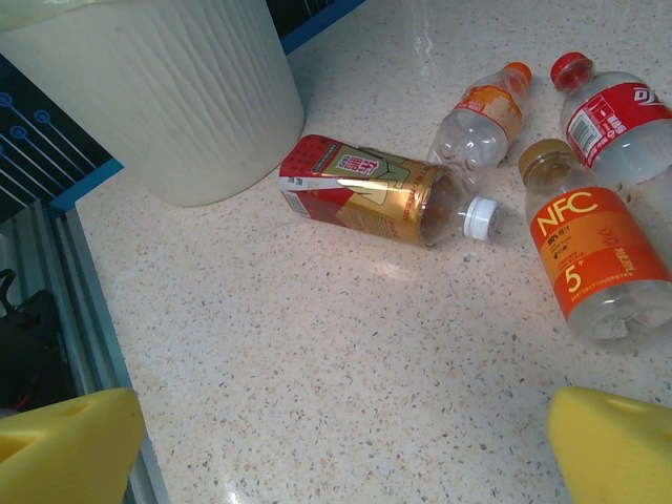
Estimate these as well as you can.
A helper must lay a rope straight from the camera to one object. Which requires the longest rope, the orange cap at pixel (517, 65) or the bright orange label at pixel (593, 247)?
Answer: The orange cap.
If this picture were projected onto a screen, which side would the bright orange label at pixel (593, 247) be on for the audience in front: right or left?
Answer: Right.
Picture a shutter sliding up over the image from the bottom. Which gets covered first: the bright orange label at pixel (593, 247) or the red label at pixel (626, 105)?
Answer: The bright orange label.
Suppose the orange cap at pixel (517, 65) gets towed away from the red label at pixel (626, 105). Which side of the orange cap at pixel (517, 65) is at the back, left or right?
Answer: Right.
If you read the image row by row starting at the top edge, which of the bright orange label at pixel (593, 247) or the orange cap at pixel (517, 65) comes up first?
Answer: The orange cap.
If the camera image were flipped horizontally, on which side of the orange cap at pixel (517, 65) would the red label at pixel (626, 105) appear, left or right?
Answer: Left.
